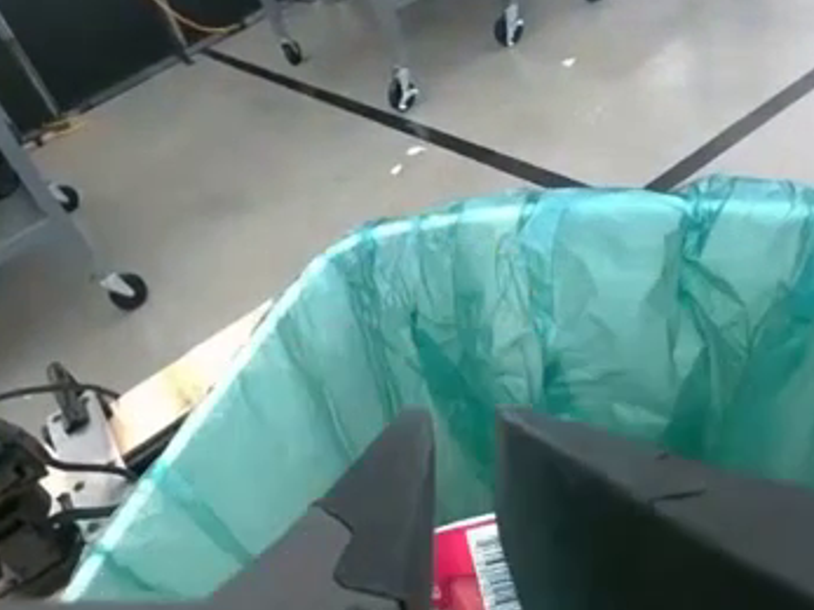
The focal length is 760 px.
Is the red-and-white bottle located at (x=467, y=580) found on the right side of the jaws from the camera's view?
Yes
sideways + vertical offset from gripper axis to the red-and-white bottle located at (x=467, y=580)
Right 17 millimeters, down 121 millimeters
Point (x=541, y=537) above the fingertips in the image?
No
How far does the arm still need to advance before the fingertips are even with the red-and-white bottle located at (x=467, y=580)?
111 millimeters
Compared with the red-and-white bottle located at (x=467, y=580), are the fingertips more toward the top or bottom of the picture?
Top
